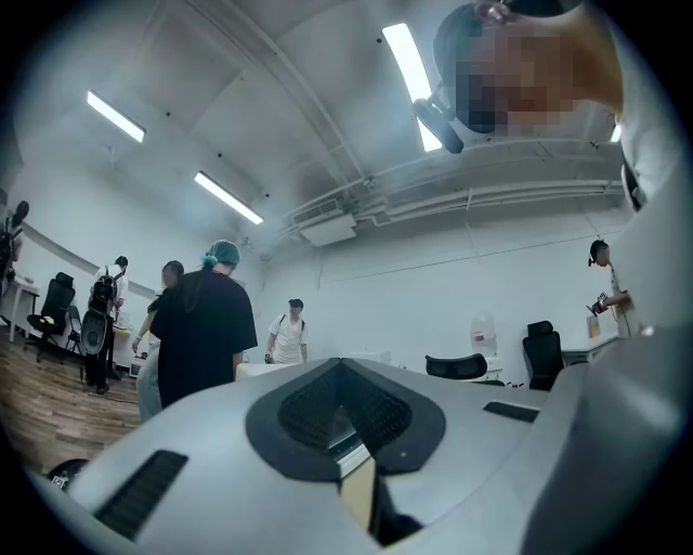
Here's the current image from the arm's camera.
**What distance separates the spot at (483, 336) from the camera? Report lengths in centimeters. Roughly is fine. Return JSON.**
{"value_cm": 141}

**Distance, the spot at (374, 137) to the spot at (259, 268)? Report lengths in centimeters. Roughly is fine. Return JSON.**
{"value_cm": 388}

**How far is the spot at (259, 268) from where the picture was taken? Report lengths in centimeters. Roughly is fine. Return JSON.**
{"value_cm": 407}

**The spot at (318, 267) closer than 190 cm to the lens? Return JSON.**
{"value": false}

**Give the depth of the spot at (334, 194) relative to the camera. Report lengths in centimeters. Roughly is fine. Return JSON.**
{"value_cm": 267}

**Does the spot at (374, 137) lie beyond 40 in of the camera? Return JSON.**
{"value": true}

